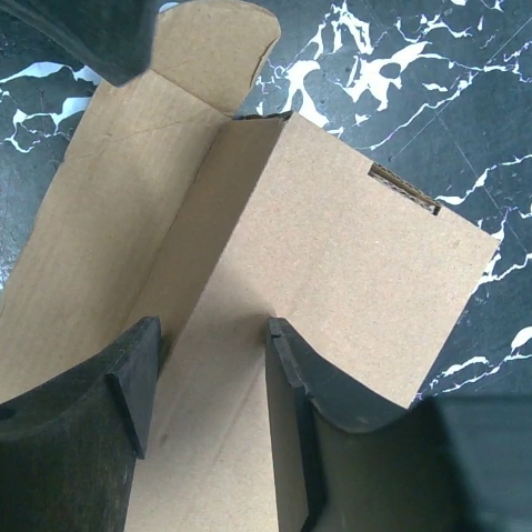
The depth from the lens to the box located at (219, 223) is 148 millimetres.
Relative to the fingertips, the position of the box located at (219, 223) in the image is higher.
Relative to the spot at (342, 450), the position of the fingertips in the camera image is higher.
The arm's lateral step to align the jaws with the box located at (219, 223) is 3 millimetres to the right.
